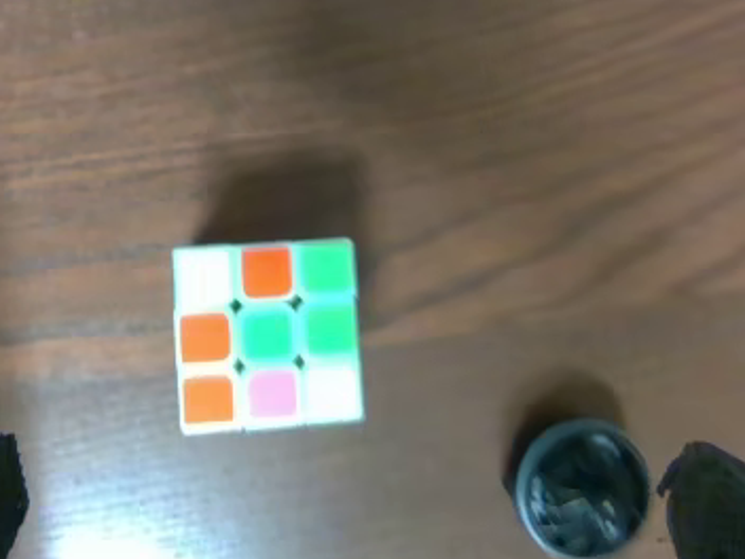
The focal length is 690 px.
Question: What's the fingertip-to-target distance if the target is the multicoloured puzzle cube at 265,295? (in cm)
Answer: 12.1

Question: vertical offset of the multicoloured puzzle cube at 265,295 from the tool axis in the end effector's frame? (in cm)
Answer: 3.2 down

